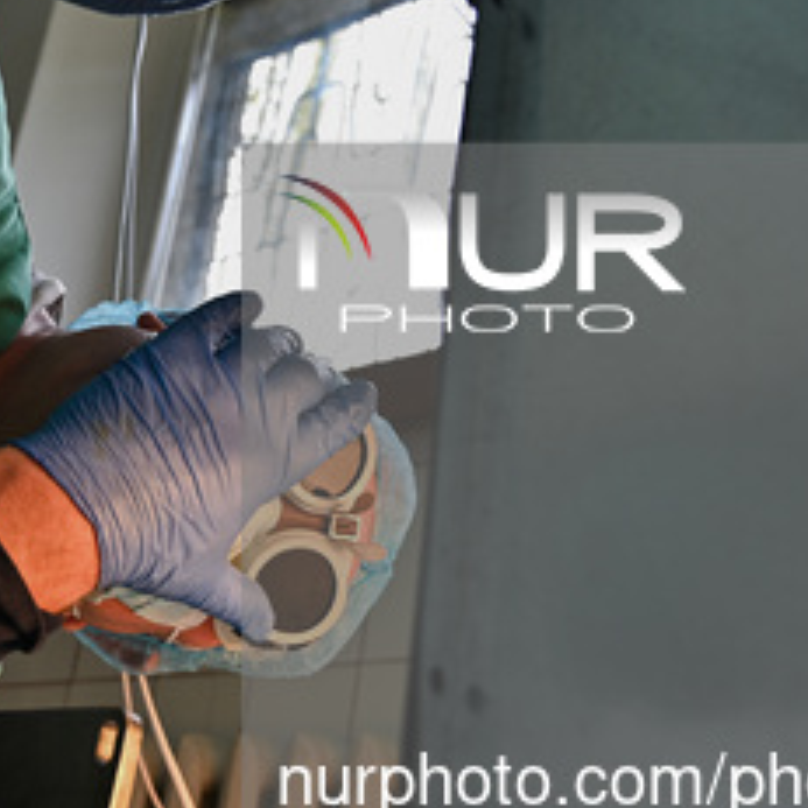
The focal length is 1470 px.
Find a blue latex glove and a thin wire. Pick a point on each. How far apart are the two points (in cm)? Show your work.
Blue latex glove: pixel (197, 452), depth: about 72.0 cm
Thin wire: pixel (152, 788), depth: about 76.4 cm
Offset across the image: about 17.5 cm
Depth offset = 76.4 - 72.0 = 4.4 cm
Distance = sqrt(offset across the image^2 + depth offset^2) = sqrt(17.5^2 + 4.4^2) = 18.0 cm
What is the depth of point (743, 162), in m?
0.417
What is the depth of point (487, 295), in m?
0.435
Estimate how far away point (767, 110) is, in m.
0.422
